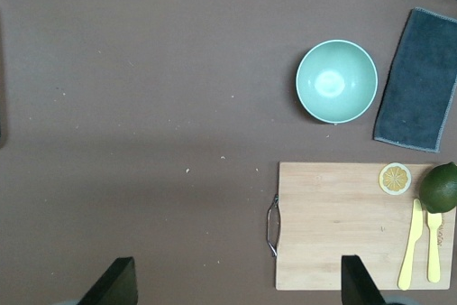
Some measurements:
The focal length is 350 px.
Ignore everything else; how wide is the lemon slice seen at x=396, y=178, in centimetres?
around 5.8 centimetres
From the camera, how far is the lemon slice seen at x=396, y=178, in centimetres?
around 62.2 centimetres
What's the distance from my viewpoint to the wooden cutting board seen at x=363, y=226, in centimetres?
around 62.9 centimetres
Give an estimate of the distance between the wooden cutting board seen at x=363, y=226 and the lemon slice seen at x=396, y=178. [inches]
around 4.1 inches
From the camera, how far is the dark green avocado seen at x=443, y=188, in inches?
around 22.3 inches
